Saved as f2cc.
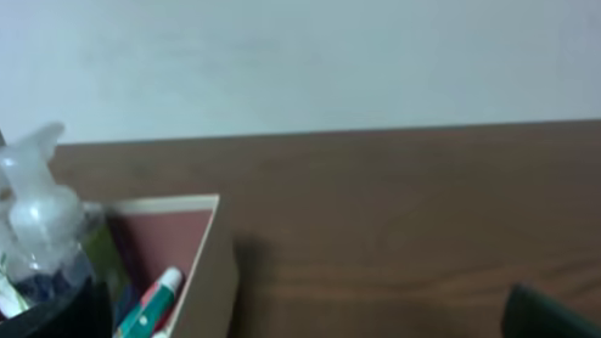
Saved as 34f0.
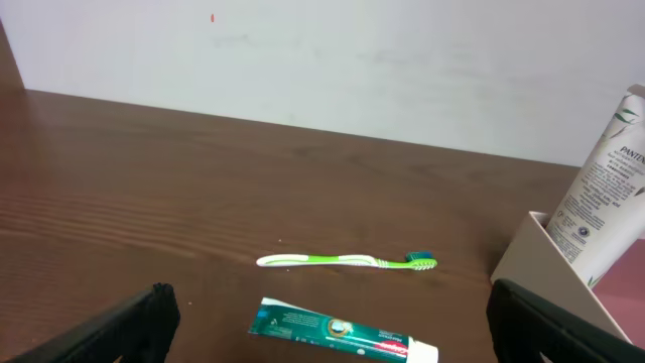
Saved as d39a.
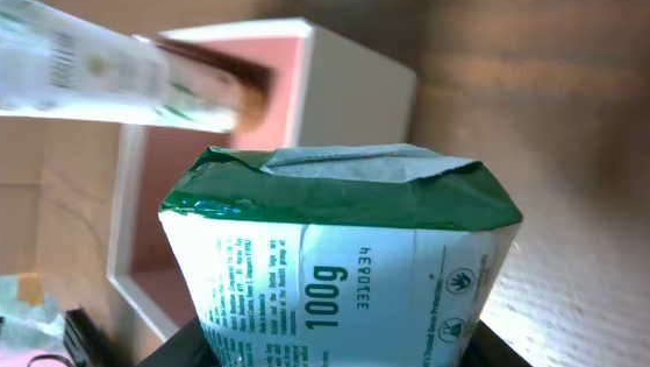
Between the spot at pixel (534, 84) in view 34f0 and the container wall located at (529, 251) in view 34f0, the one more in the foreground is the container wall located at (529, 251) in view 34f0.
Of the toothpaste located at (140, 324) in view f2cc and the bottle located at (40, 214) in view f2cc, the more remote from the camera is the toothpaste.
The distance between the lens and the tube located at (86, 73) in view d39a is 8.8 inches.
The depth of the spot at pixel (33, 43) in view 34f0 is 21.6 inches.
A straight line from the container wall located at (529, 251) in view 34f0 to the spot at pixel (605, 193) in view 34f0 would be 3.0 inches long.
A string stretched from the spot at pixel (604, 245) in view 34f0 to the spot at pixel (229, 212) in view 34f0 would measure 13.7 inches.
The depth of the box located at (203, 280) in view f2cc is 10.6 inches.
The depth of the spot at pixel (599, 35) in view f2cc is 19.9 inches.
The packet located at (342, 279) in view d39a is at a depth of 2.2 inches.
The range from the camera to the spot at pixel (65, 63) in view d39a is 8.5 inches.
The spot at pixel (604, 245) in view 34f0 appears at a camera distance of 9.4 inches.
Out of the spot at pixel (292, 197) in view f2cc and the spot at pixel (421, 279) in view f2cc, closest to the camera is the spot at pixel (421, 279) in view f2cc.
